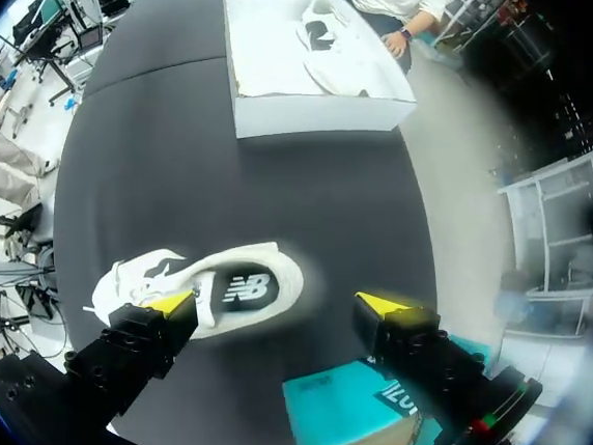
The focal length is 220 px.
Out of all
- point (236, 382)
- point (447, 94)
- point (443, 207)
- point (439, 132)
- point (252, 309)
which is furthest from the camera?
point (447, 94)

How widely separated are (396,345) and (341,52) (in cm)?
41.4

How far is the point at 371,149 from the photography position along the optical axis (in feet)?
1.159

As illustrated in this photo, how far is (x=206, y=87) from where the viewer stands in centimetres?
31.3

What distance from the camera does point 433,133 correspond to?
143.3cm

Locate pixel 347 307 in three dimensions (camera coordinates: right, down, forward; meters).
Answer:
(0.078, 0.127, 0.305)

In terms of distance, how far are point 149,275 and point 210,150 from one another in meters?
0.198

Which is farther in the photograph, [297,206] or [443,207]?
[443,207]

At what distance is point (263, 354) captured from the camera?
0.891 feet

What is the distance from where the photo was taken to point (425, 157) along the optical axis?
4.480ft

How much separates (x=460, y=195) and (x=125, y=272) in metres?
1.976

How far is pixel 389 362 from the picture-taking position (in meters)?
0.067

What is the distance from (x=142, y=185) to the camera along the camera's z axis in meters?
0.270

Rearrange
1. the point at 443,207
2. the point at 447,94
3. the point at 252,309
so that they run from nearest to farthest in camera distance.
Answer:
the point at 252,309
the point at 443,207
the point at 447,94

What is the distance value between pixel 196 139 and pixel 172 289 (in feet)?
0.752

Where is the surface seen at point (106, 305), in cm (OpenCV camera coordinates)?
(-24.3, 11.1, 18.8)

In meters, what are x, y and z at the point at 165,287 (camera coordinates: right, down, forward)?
(-0.130, 0.067, 0.184)

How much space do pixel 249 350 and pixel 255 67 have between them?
384 mm

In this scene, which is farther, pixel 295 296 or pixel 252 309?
pixel 252 309

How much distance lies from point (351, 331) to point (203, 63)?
54.9 cm

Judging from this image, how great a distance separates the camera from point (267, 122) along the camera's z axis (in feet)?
0.921

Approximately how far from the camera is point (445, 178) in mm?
1380

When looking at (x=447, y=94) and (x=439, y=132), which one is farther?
(x=447, y=94)
